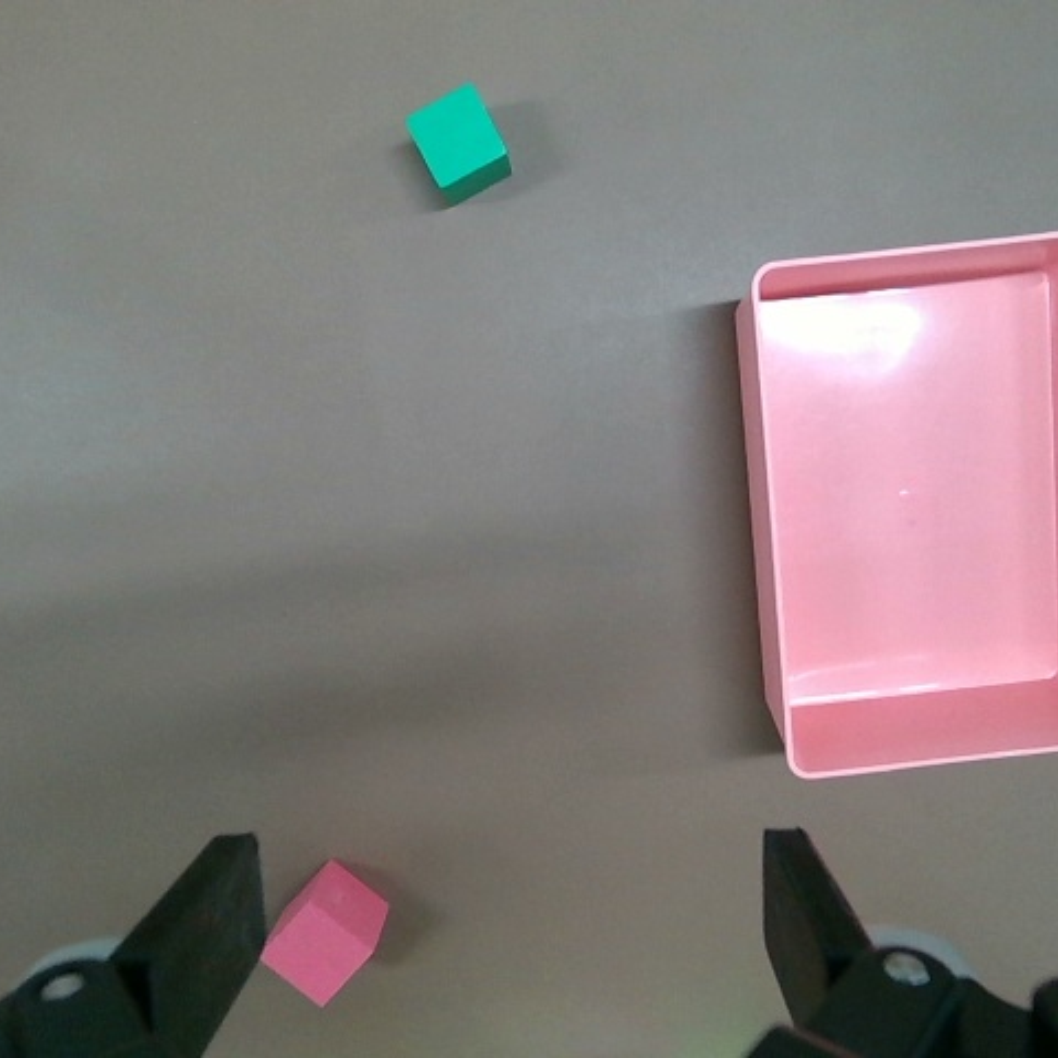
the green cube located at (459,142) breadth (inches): 1.9
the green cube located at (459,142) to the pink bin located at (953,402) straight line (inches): 15.0
